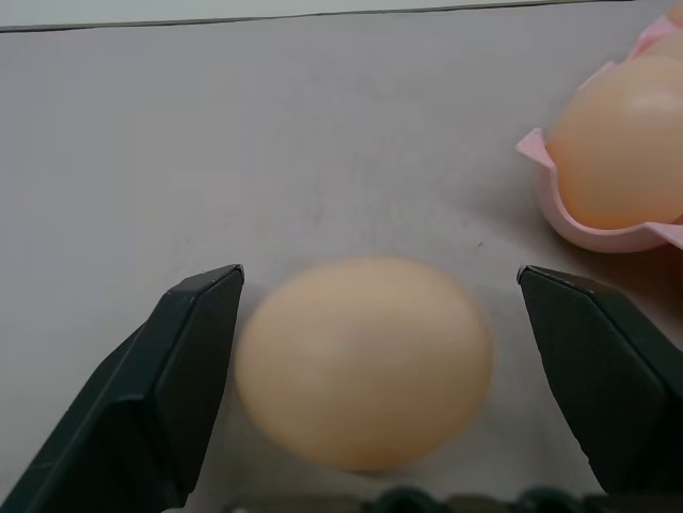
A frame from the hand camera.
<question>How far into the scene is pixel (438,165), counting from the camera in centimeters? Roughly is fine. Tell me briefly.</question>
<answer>About 14 cm from the camera.</answer>
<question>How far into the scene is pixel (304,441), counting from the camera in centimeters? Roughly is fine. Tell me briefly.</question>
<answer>About 7 cm from the camera.</answer>
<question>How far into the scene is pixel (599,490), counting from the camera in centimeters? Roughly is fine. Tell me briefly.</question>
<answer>About 8 cm from the camera.</answer>
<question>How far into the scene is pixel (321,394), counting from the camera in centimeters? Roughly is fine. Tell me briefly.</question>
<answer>About 7 cm from the camera.</answer>
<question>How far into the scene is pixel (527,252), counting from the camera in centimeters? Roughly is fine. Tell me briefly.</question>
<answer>About 12 cm from the camera.</answer>
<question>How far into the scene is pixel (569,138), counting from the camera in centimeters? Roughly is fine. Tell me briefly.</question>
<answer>About 10 cm from the camera.</answer>
